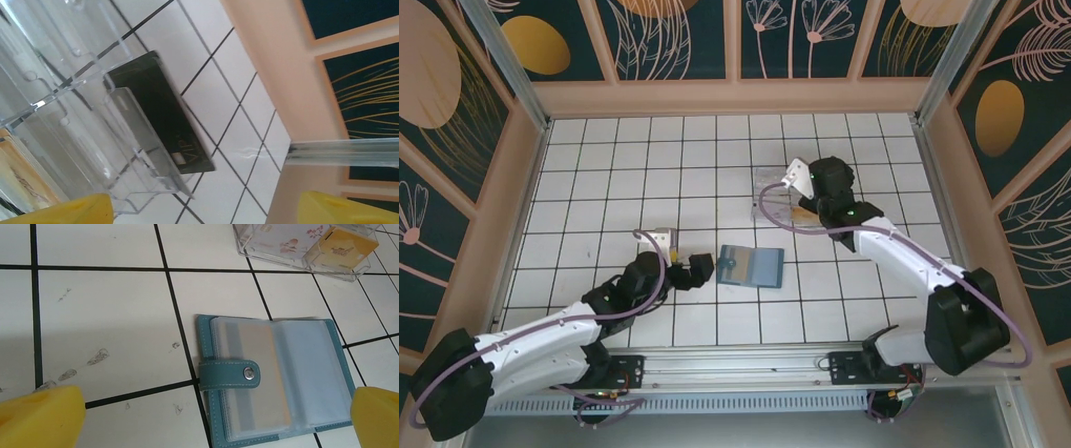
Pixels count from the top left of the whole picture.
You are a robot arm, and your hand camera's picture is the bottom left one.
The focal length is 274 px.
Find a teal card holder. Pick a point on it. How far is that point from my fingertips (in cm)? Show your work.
Where the fingertips would meet: at (218, 399), depth ≈ 9.4 cm
Teal card holder: at (274, 382), depth ≈ 22.7 cm
Forward = object depth − fingertip depth = 22.7 − 9.4 = 13.3 cm
Right of the fingertips ≈ 4.9 cm
Down from the fingertips ≈ 3.4 cm
Straight-line distance = √(forward² + right² + down²) = √(13.3² + 4.9² + 3.4²) = 14.6 cm
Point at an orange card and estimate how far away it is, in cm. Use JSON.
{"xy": [340, 247], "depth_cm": 34.1}
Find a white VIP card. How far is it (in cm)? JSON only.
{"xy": [291, 229], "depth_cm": 30.6}
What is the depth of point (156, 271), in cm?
23.7
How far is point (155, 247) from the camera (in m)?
0.249
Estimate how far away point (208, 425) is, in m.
0.195
